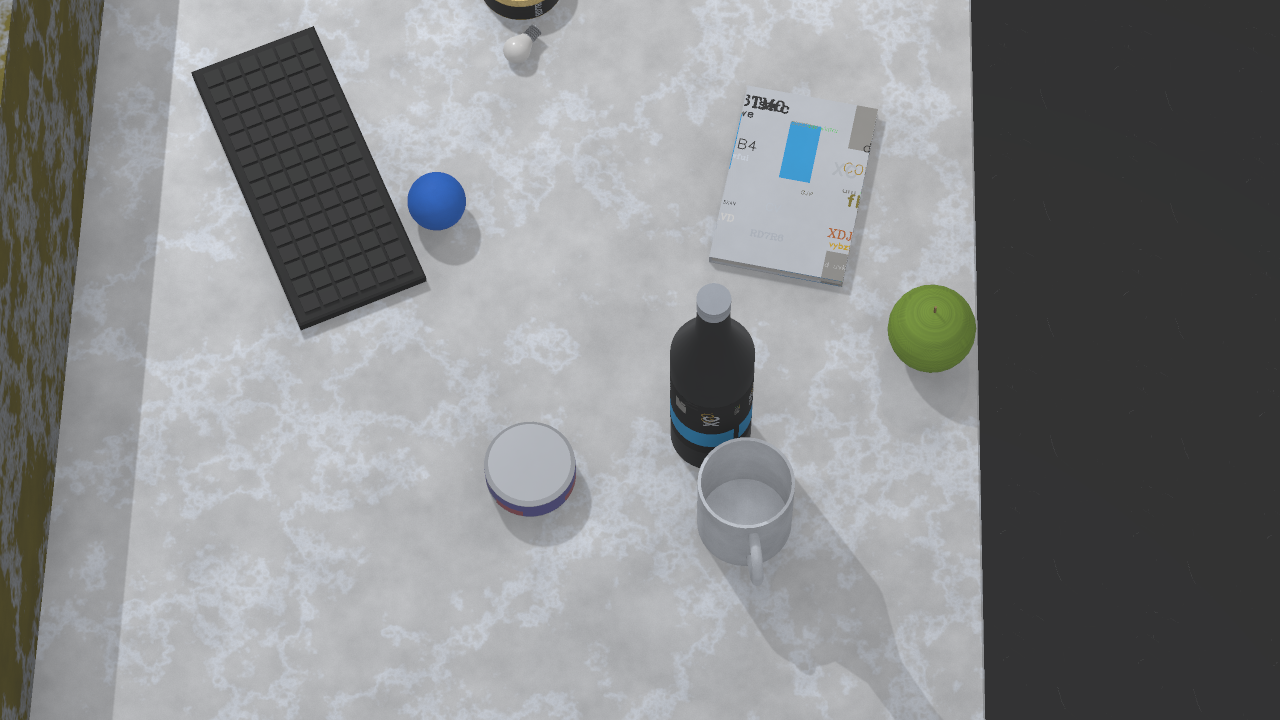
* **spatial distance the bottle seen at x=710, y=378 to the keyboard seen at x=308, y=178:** 52 centimetres
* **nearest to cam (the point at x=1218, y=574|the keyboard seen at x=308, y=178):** The keyboard seen at x=308, y=178
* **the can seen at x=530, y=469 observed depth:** 297 centimetres
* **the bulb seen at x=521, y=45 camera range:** 316 centimetres
